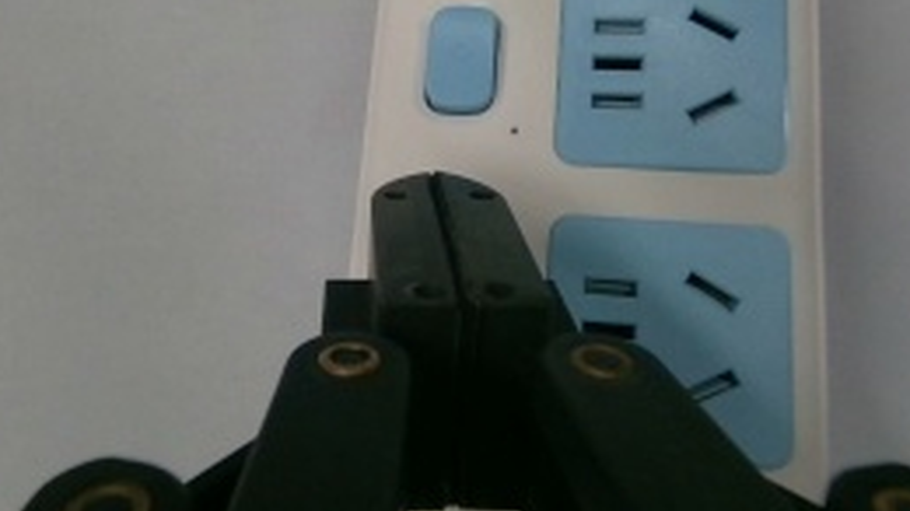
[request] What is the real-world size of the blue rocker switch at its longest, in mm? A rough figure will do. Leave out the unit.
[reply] 18
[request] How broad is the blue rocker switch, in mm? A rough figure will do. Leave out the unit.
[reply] 11
